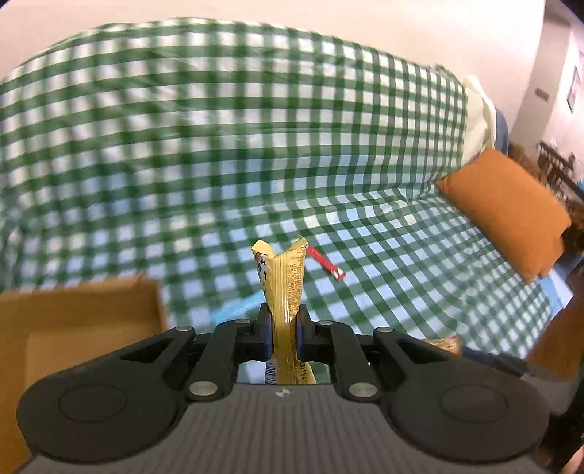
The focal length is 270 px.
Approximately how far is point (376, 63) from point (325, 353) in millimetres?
756

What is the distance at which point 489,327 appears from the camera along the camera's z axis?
49.6cm

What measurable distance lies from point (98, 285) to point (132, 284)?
0.173 ft

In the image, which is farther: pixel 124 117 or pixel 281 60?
pixel 281 60

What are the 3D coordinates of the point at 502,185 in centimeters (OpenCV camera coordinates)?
(81.5, -21.9, 75.3)

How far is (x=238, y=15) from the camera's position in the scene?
484 mm

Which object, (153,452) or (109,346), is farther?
(109,346)

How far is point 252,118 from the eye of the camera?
1.790ft

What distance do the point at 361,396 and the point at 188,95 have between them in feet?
1.86

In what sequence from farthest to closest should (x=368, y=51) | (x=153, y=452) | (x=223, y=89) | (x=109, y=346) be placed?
(x=368, y=51) → (x=223, y=89) → (x=109, y=346) → (x=153, y=452)

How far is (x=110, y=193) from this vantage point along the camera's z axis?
0.48m

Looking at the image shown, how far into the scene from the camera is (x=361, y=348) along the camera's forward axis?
0.08 m

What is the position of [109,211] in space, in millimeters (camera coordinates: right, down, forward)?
(-381, -71, 500)

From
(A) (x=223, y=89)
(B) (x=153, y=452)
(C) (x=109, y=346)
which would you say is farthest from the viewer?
(A) (x=223, y=89)

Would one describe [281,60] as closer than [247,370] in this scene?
No

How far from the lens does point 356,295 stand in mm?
529

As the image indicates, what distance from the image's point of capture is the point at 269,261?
0.14 meters

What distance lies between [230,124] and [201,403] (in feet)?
1.86

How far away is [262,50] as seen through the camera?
1.548ft

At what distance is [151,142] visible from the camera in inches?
18.74

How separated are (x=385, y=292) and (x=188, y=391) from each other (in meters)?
0.55

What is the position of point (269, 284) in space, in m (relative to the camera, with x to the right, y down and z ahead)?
(-0.007, 0.020, 0.136)

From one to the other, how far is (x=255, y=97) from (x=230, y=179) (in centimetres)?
19.4
